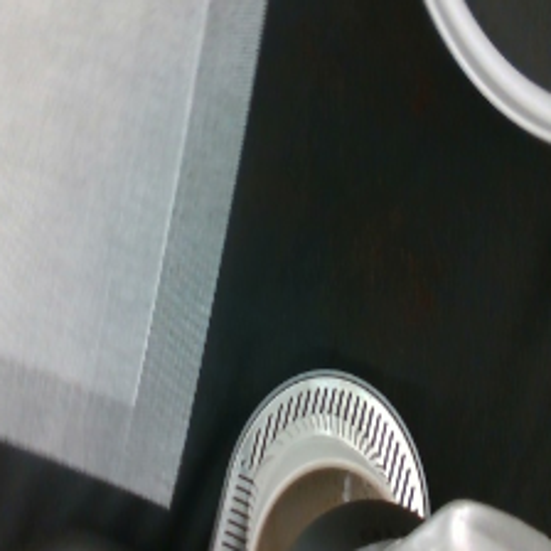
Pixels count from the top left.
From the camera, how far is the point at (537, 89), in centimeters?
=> 45.1 centimeters
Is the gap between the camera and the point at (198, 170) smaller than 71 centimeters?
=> yes
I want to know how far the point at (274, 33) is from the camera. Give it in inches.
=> 17.9 inches
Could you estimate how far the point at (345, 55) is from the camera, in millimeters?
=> 455 millimeters
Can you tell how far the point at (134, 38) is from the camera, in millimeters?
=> 453 millimeters
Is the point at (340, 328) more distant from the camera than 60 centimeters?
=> no
